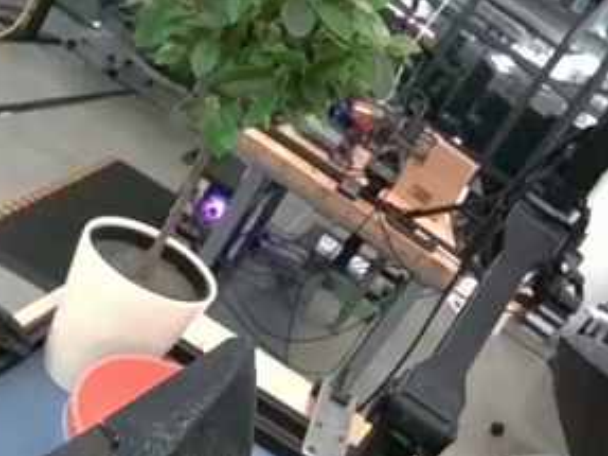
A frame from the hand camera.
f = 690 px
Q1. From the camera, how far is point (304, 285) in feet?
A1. 10.2

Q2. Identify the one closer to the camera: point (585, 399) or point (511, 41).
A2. point (585, 399)

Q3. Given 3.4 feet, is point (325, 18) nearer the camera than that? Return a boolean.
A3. True

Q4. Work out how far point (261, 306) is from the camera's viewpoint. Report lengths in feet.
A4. 8.8

